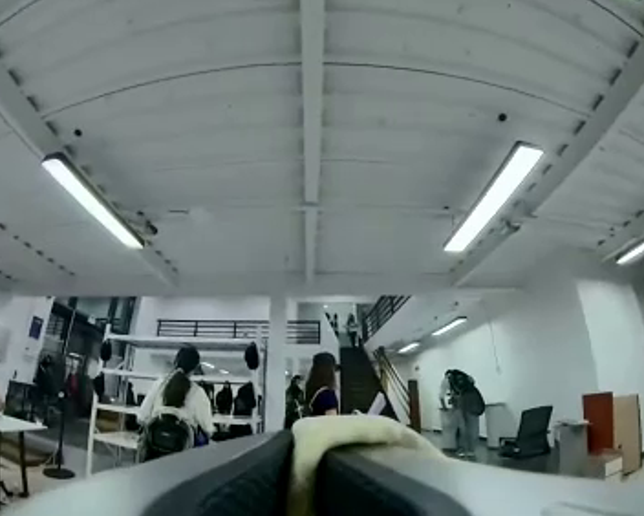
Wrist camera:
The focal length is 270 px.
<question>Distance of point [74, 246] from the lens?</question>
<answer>About 2.8 m.</answer>
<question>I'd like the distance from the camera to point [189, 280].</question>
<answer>About 3.6 m.</answer>
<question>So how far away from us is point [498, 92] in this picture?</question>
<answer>About 1.5 m.</answer>
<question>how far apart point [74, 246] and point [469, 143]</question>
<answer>About 4.4 m.</answer>
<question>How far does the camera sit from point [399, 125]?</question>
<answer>About 1.8 m.</answer>
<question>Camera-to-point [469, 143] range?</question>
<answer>About 1.9 m.</answer>
